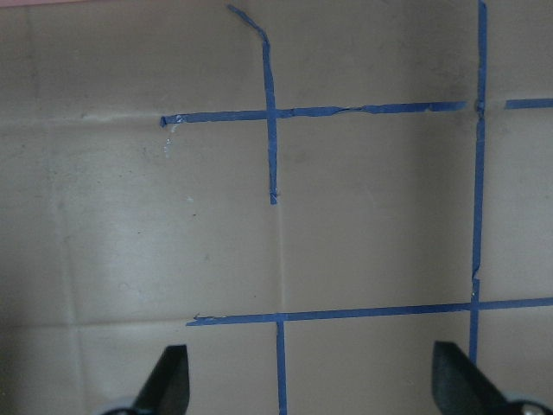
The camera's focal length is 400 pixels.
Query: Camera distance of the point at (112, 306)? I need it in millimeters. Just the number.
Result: 477
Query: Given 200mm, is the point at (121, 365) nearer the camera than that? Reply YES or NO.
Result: NO
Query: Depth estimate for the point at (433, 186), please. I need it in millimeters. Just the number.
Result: 466
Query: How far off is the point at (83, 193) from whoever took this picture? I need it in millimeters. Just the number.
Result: 454
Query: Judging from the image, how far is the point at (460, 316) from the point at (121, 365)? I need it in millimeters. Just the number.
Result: 422
